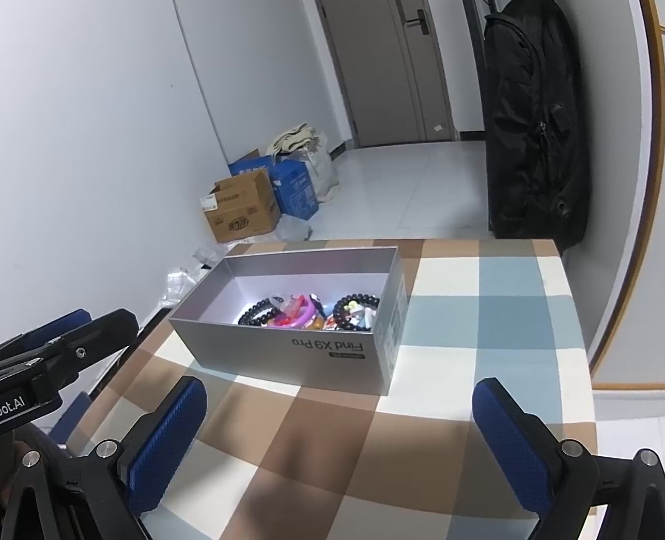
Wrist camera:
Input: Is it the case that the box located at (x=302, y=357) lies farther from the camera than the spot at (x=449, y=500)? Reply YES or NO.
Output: YES.
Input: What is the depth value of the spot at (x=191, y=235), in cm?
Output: 122
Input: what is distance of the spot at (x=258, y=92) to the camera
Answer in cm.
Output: 154
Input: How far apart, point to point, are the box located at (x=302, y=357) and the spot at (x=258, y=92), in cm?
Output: 173
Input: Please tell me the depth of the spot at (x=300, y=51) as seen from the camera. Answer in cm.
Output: 187
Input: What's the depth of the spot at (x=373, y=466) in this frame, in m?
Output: 0.16
